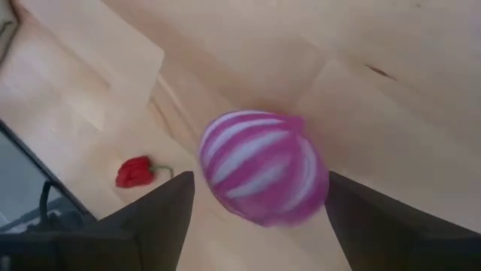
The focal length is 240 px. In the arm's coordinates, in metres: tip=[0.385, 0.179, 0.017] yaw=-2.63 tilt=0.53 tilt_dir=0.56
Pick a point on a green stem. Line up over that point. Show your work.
Green stem: pixel (154, 168)
Where the gripper would land: (262, 178)
Error right in the image ≈ -0.093 m
Error up in the image ≈ -0.029 m (measured in the arm's xy plane; from this camera angle, the point appears above the landing spot)
Image right, in the arm's axes = (cos(yaw), sin(yaw)) = (cos(-2.63), sin(-2.63)) = (-0.872, -0.490)
Image up, in the arm's axes = (-sin(yaw), cos(yaw)) = (0.490, -0.872)
Move = error right × image right + error up × image up = -0.093 × (-0.872, -0.490) + (-0.029) × (0.490, -0.872) = (0.067, 0.071) m
Target = tip + move = (0.385, 0.179) + (0.067, 0.071) = (0.452, 0.250) m
Length of the move = √(0.067² + 0.071²) = 0.098 m
Lined up before the move (within 0.02 m)? 0.098 ≥ 0.02, so no
